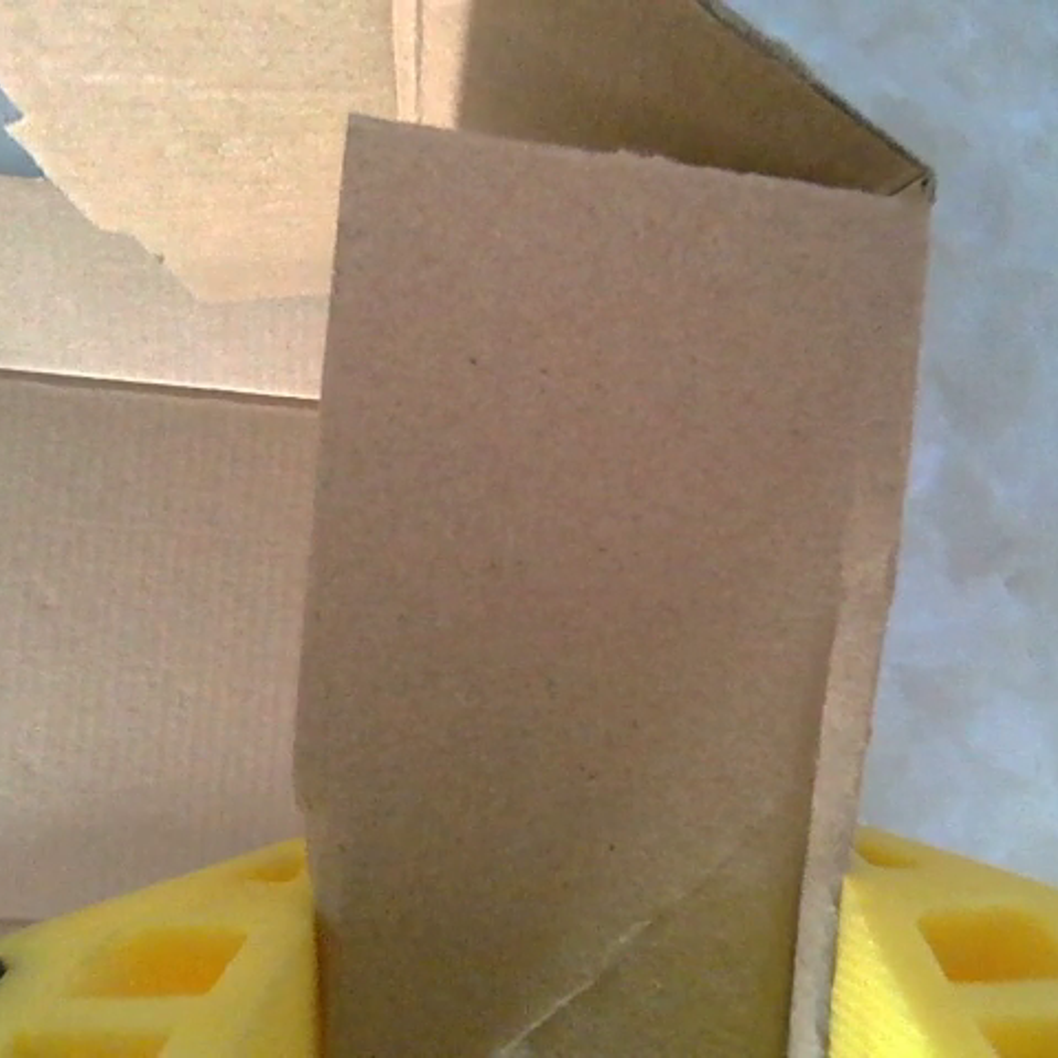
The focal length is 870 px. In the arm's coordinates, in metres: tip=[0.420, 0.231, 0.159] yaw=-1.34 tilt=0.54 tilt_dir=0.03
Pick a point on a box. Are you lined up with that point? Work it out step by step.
Box: pixel (602, 549)
Going straight down, the gripper lands at: (566, 866)
Gap right in the picture ≈ 0.001 m
Gap up in the picture ≈ 0.033 m
Picture right, in the arm's axes = (cos(yaw), sin(yaw)) = (cos(-1.34), sin(-1.34)) = (0.229, -0.973)
Picture up, in the arm's axes = (-sin(yaw), cos(yaw)) = (0.973, 0.229)
Move = gap right × picture right + gap up × picture up = 0.001 × (0.229, -0.973) + 0.033 × (0.973, 0.229) = (0.032, 0.007) m
New position = tip + move = (0.420, 0.231) + (0.032, 0.007) = (0.452, 0.238) m
Length of the move = √(0.032² + 0.007²) = 0.033 m
Lined up (within 0.02 m)? 0.033 ≥ 0.02, so no
